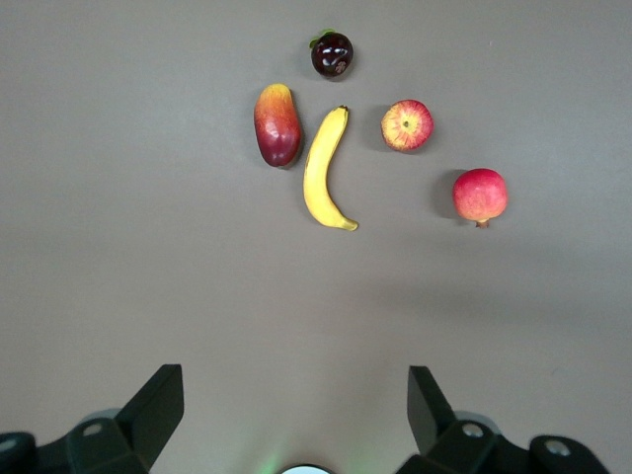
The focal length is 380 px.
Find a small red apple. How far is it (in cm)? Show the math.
Pixel: (407, 122)
Opposite edges: (381, 125), (433, 125)
Size in the image = 433 - 381 = 52 px
Real size: about 7.1 cm
Depth = focal length * real size / size in the image = 380 * 7.1 / 52 = 51.9 cm
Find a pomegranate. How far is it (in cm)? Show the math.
Pixel: (479, 192)
Opposite edges: (460, 215), (499, 175)
Size in the image = sqrt((499 - 460)^2 + (215 - 175)^2) = 56 px
Real size: about 7.7 cm
Depth = focal length * real size / size in the image = 380 * 7.7 / 56 = 52.2 cm
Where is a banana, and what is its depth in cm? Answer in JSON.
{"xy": [321, 206], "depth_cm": 59.4}
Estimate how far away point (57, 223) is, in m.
0.675
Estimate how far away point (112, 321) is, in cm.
70.0
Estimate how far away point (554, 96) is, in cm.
56.8
